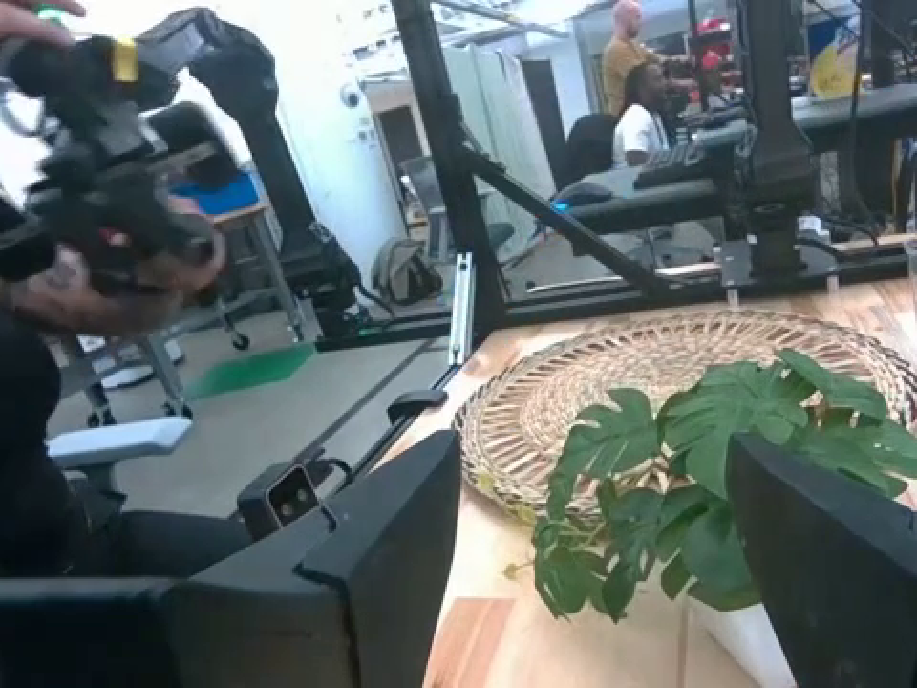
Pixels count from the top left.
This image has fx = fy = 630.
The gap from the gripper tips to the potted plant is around 157mm.
